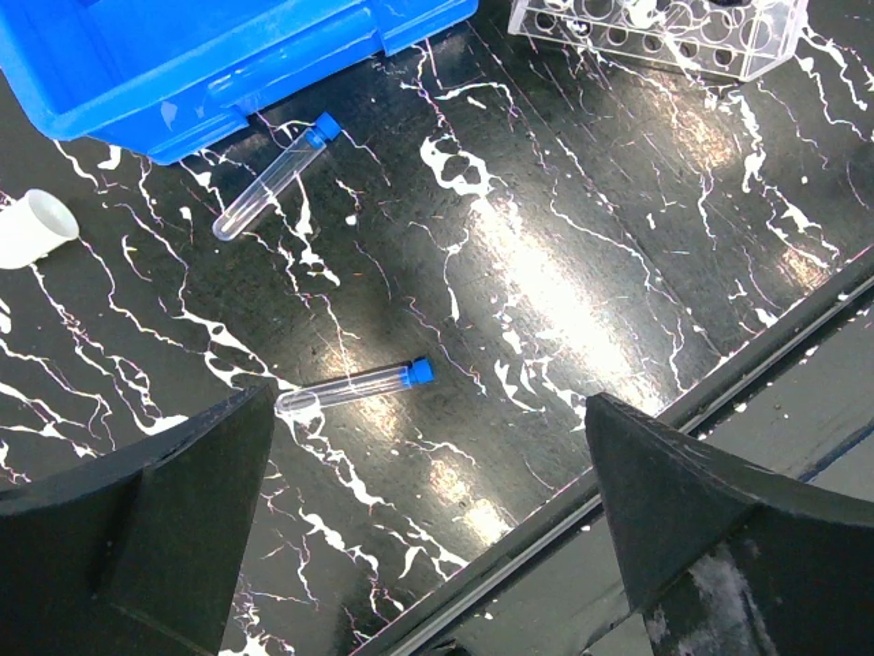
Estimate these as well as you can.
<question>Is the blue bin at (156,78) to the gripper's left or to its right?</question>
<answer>Left.</answer>
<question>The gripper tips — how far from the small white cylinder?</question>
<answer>About 243 mm.</answer>
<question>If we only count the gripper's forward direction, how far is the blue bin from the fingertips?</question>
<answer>About 119 mm.</answer>
